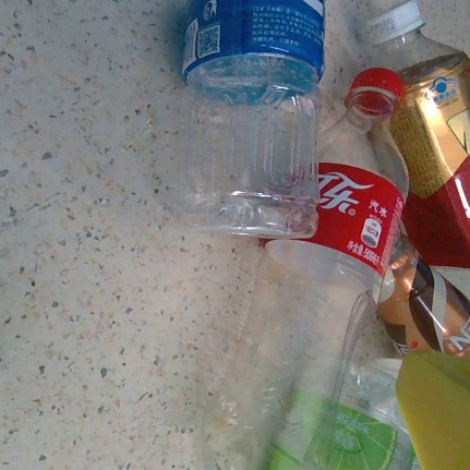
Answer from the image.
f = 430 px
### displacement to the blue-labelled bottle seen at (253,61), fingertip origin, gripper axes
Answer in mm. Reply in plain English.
Looks like 26 mm to the right, 50 mm up and 114 mm forward.

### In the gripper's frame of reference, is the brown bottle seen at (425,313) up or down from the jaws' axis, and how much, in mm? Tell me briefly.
Move the gripper 103 mm down.

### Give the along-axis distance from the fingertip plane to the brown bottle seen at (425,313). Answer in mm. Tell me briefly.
143 mm along the approach axis.

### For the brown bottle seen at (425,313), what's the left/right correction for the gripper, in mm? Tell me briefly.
Around 149 mm to the right.

